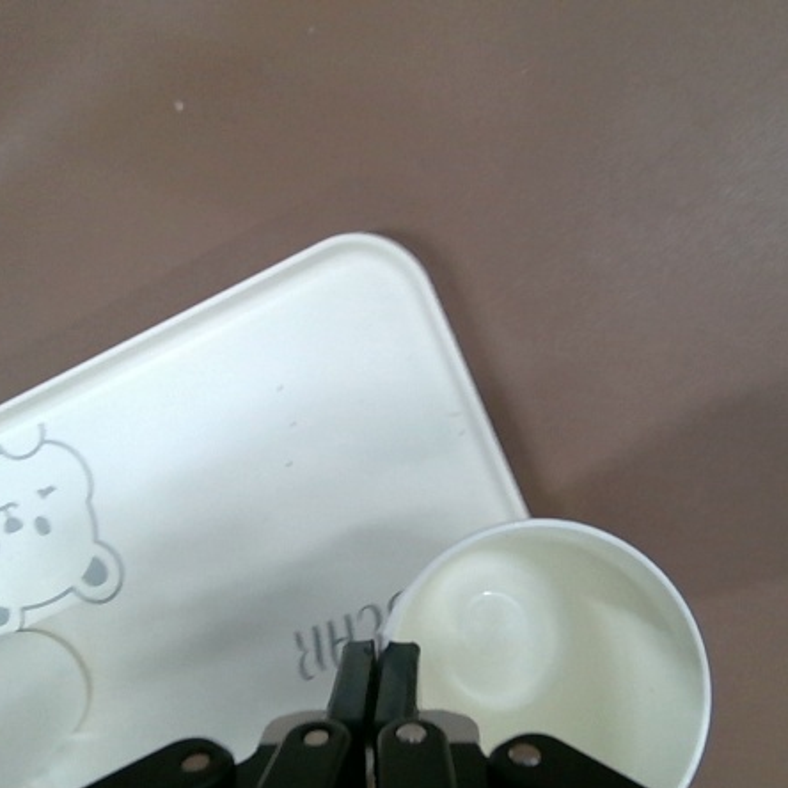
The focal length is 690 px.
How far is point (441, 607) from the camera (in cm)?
22.4
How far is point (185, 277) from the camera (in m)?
0.303
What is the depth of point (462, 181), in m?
0.275
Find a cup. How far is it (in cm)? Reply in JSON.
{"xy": [549, 629], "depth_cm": 21.6}
